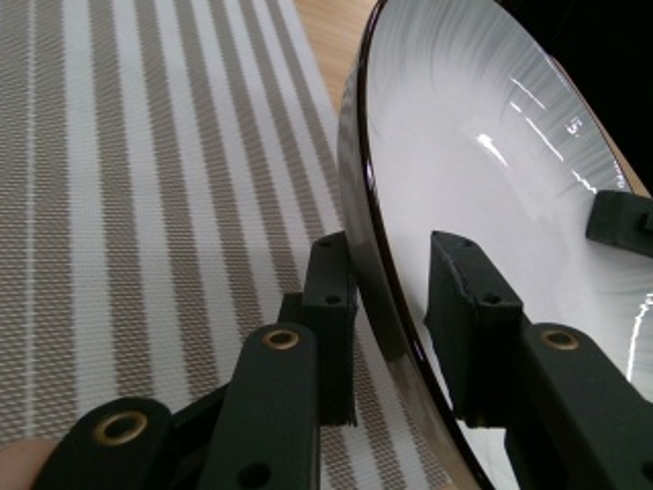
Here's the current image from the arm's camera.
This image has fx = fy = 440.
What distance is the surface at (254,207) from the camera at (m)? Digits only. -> 0.217
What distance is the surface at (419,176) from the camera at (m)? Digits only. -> 0.160
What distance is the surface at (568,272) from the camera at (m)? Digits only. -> 0.185
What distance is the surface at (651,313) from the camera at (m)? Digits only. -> 0.180
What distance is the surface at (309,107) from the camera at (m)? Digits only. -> 0.280
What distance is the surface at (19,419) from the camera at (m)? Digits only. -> 0.134
